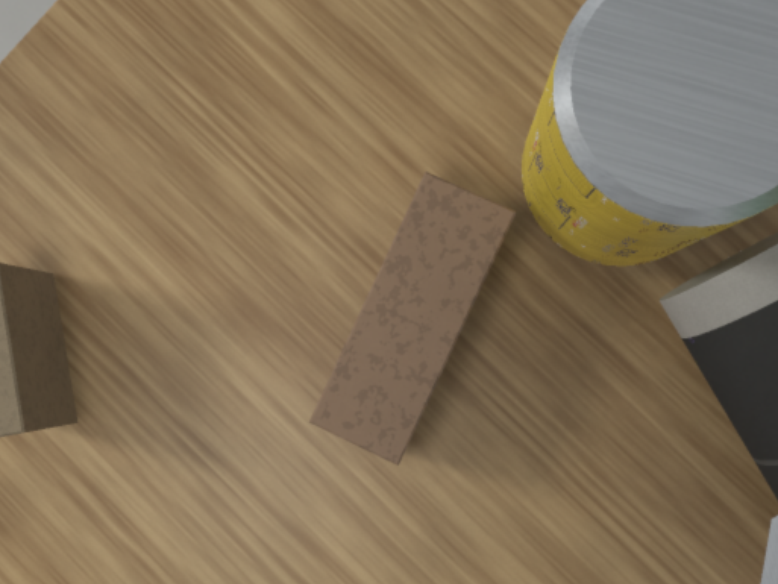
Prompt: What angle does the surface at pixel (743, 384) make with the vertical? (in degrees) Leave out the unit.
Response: 32

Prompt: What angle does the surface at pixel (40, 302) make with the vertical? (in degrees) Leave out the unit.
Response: 0

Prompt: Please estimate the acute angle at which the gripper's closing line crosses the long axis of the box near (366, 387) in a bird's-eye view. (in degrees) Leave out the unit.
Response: 63

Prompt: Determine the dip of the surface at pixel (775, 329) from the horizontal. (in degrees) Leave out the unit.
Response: 25

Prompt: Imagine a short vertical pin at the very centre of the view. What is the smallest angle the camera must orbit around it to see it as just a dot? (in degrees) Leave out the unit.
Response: 6

